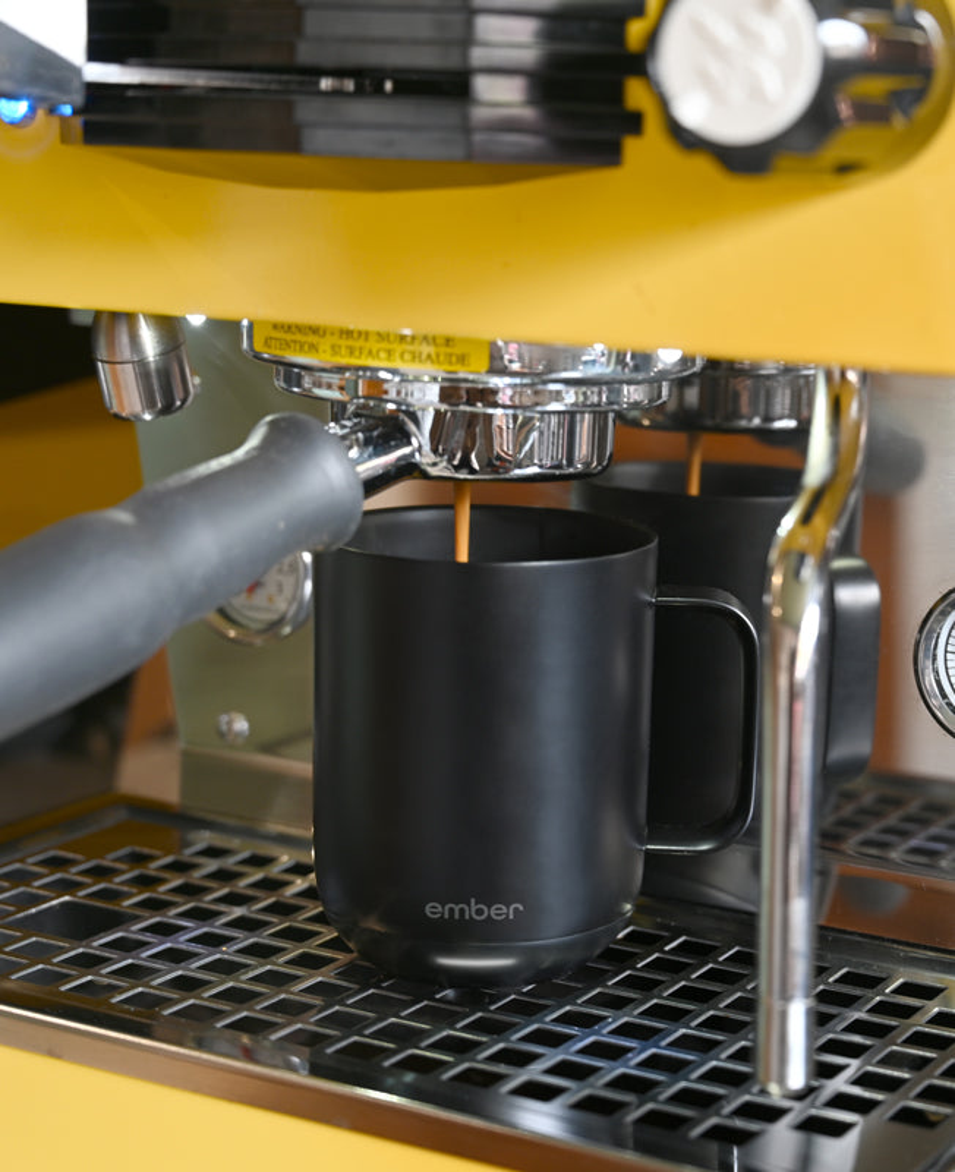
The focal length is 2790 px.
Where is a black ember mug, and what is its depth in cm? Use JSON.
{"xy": [495, 740], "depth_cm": 64.0}
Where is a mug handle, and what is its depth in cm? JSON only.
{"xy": [749, 727], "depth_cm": 66.1}
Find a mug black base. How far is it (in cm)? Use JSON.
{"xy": [479, 957], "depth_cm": 65.6}
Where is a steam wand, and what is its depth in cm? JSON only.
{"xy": [799, 727], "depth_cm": 55.1}
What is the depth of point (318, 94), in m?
0.551
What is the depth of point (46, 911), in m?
0.721
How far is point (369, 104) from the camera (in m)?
0.549
